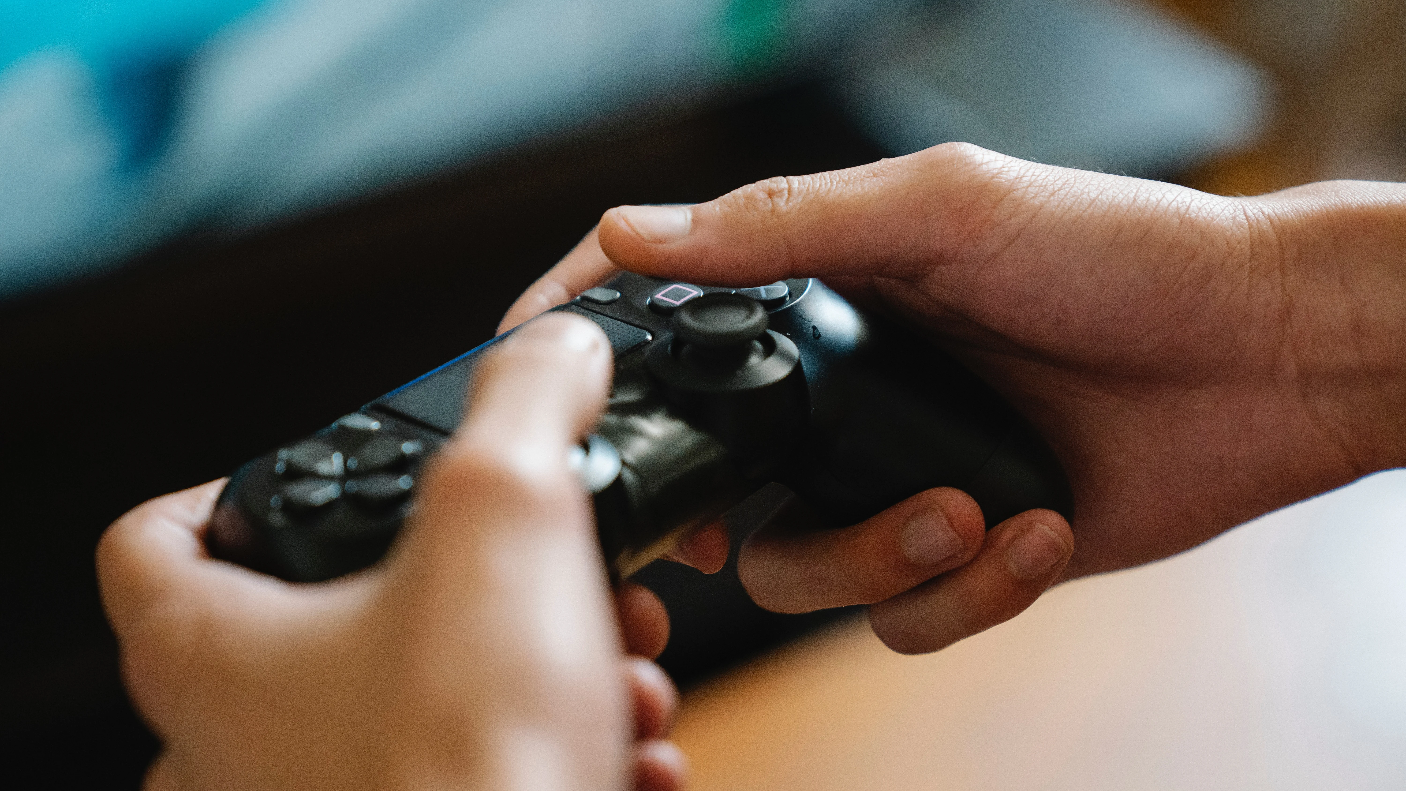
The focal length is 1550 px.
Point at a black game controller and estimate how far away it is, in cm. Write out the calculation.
Location: (671, 429)
Endpoints: (228, 486), (994, 394)
Size in the image = √((994 - 228)² + (486 - 394)²) = 772 px
Real size ≈ 13.7 cm
Distance = focal length · real size / size in the image = 1550 · 13.7 / 772 = 27.5 cm
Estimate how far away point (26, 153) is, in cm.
38.9
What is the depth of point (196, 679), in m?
0.221
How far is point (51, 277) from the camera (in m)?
0.404
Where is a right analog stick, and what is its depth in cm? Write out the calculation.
Location: (720, 321)
Endpoints: (674, 324), (769, 318)
Size in the image = √((769 - 674)² + (324 - 318)²) = 95 px
Real size ≈ 1.7 cm
Distance = focal length · real size / size in the image = 1550 · 1.7 / 95 = 27.7 cm
